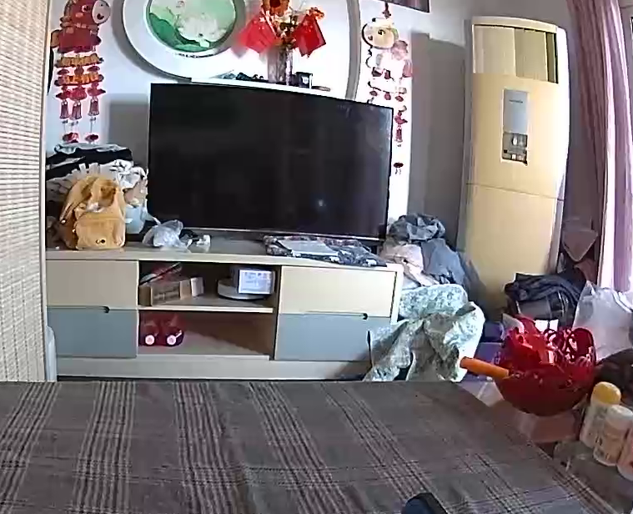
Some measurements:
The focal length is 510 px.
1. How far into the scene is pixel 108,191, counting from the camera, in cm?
approximately 175 centimeters
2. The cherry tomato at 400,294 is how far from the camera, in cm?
no cherry tomato in view
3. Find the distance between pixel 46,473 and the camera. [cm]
approximately 47 centimeters
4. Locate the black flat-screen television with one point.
268,168
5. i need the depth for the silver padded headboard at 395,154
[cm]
not in this picture
